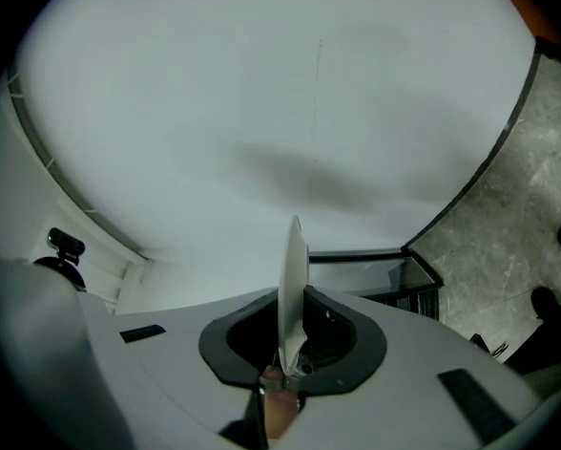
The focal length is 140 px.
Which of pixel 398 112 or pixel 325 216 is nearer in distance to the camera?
pixel 398 112

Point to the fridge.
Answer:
(385, 274)

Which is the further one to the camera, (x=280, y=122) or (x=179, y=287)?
(x=179, y=287)

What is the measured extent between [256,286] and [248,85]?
113.1 centimetres

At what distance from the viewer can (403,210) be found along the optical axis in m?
0.564

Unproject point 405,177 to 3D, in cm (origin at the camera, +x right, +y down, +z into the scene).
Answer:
(46.7, -17.7, 41.5)

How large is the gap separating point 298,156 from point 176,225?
0.805 metres

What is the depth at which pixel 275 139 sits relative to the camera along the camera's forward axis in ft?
1.223

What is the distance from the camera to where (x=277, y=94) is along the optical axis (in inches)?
10.63

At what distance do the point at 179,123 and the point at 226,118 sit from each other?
6.04 inches

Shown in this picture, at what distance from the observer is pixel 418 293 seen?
0.563 meters

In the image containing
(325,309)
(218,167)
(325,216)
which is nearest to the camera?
(325,309)

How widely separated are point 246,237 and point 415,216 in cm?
95.6

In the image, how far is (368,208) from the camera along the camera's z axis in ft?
1.892

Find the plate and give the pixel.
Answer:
(294, 270)

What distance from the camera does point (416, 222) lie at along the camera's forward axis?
62.9cm

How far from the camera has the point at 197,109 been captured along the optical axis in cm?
29.8

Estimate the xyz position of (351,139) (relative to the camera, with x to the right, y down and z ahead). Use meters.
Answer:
(0.200, -0.243, 0.345)

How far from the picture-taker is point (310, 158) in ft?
1.352
